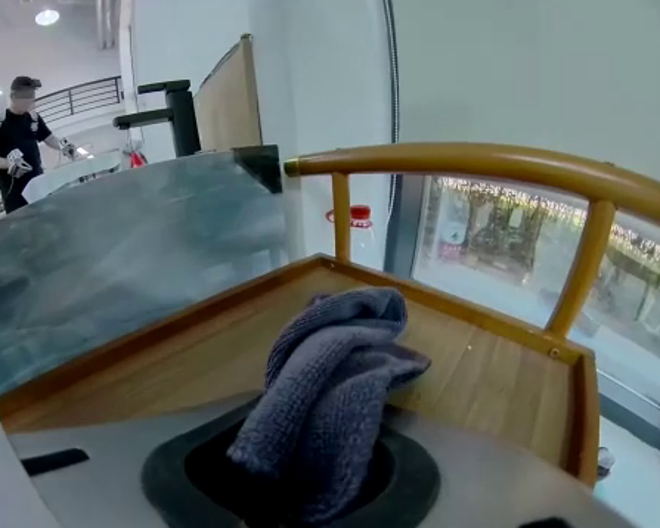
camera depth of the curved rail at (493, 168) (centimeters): 13.6
